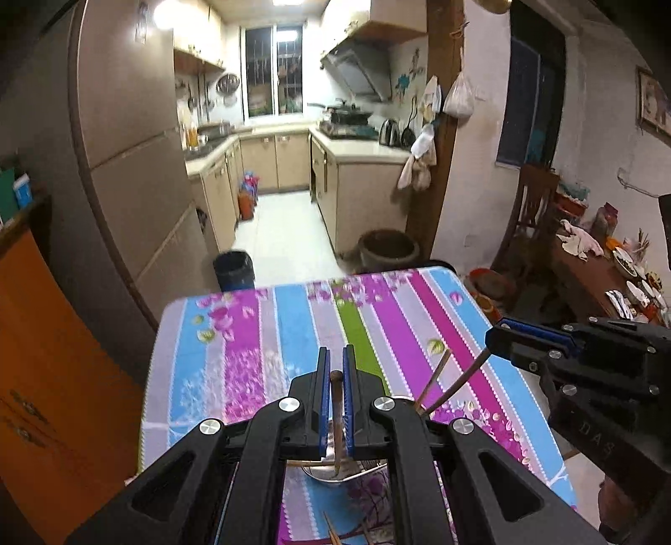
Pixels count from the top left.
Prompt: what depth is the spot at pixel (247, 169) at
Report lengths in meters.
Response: approximately 2.610 meters

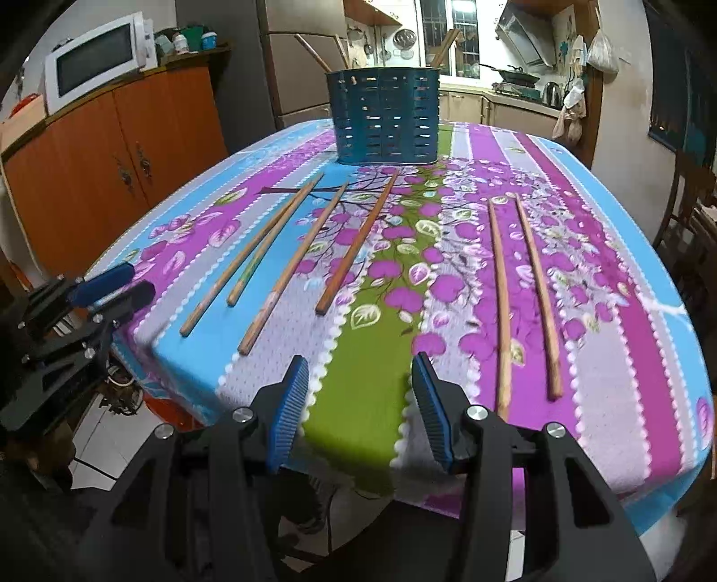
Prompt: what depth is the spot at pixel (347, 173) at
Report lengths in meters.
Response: approximately 0.337 meters

